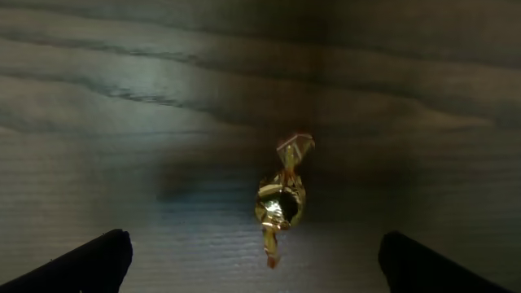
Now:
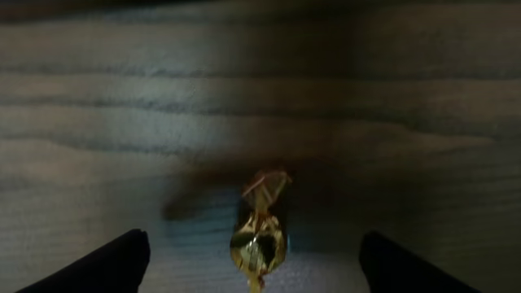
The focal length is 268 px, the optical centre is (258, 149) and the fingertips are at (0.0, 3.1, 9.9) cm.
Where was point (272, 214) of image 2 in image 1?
[296, 174]
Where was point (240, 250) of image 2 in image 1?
[264, 203]
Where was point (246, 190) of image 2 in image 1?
[279, 146]
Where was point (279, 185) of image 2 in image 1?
[305, 147]
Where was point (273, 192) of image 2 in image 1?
[301, 151]
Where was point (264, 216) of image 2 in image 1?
[289, 175]
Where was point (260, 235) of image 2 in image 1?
[287, 191]
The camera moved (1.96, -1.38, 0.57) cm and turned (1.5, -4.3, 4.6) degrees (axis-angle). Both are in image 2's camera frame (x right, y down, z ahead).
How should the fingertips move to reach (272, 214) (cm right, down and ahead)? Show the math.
In image 1: (296, 174)
Lens distortion: small
Without the rotation = (296, 174) rotated by (-1.5, 4.3, -4.6) degrees = (319, 177)
Parallax in x = 319 - 272 = 47 px
Pixels from centre = 319 - 258 = 61 px
Depth = (focal length · move right - pixels from centre · move ahead) / parallax = (268 · 1.96 - 61 · 0.57) / 47 = (525.28 - 34.77) / 47 = 490.51 / 47 = 10.4 cm
Right of the camera = (x - centre x) · depth / focal length = (272 - 258) · 10.4 / 268 = 0.5 cm
Down from the camera = (y - centre y) · depth / focal length = (214 - 149) · 10.4 / 268 = 2.5 cm
Offset = (right, down, depth) - fingertips = (0.5, 2.5, 10.4) - (0.0, 3.1, 9.9) = (0.5, -0.6, 0.5) cm
Is that point where the fingertips would close? maybe
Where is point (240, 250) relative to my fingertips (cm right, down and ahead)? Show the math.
In image 1: (264, 203)
Lens distortion: small
Without the rotation = (264, 203) rotated by (-1.5, 4.3, -4.6) degrees = (289, 209)
Parallax in x = 289 - 240 = 49 px
Pixels from centre = 289 - 258 = 31 px
Depth = (focal length · move right - pixels from centre · move ahead) / parallax = (268 · 1.96 - 31 · 0.57) / 49 = (525.28 - 17.67) / 49 = 507.61 / 49 = 10.4 cm
Right of the camera = (x - centre x) · depth / focal length = (240 - 258) · 10.4 / 268 = -0.7 cm
Down from the camera = (y - centre y) · depth / focal length = (250 - 149) · 10.4 / 268 = 3.9 cm
Offset = (right, down, depth) - fingertips = (-0.7, 3.9, 10.4) - (0.0, 3.1, 9.9) = (-0.7, 0.8, 0.5) cm
Is that point where the fingertips would close? yes
